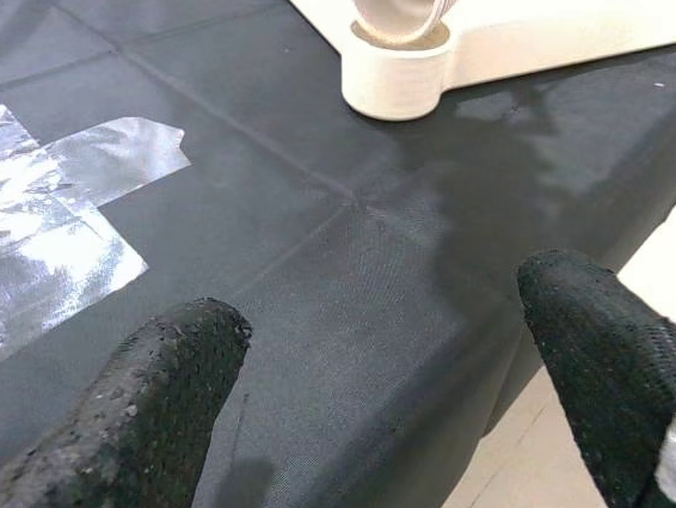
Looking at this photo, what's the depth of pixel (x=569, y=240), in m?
0.248 metres

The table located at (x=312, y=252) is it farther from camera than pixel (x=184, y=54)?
no

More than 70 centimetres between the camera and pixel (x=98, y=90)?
no

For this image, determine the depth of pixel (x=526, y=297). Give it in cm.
9.8 centimetres

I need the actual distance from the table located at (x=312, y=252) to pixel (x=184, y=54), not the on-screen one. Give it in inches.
7.4 inches

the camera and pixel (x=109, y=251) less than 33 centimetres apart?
yes

